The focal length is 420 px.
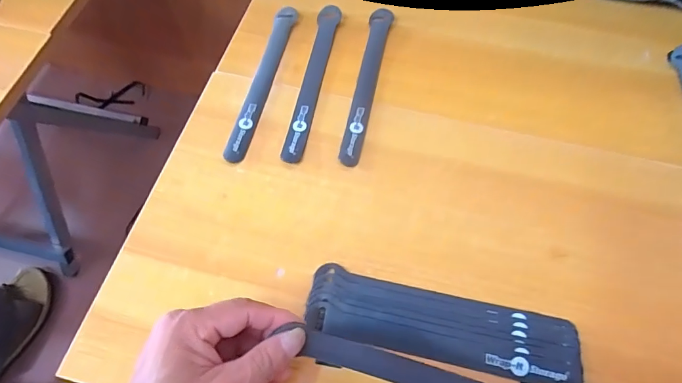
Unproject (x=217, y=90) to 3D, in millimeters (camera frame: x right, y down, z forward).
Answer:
(-124, -102, 418)

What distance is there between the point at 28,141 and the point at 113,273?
1.566 ft

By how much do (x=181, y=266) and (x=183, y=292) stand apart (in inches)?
0.86

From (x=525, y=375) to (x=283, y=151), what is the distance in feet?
0.868

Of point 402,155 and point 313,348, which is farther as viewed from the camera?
point 402,155

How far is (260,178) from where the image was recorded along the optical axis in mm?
378

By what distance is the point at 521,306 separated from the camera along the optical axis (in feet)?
1.063

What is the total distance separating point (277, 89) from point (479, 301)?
27.4 centimetres

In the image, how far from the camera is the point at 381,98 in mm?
417

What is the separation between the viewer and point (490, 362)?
0.990 feet

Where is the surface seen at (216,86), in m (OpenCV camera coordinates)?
(-0.125, -0.107, 0.421)

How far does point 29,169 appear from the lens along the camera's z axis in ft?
2.244

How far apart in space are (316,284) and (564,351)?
188 mm

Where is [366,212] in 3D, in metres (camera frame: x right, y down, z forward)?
(0.023, 0.019, 0.370)

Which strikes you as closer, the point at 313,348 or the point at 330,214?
the point at 313,348

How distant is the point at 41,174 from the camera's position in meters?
0.701

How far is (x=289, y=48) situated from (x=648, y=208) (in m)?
0.372

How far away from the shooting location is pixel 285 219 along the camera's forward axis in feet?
1.191

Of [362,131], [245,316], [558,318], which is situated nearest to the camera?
[245,316]

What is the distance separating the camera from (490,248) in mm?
347

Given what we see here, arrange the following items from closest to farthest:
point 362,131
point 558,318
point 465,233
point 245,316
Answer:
point 245,316 < point 558,318 < point 465,233 < point 362,131

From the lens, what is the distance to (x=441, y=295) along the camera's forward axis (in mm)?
332

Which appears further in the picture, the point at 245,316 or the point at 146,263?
the point at 146,263
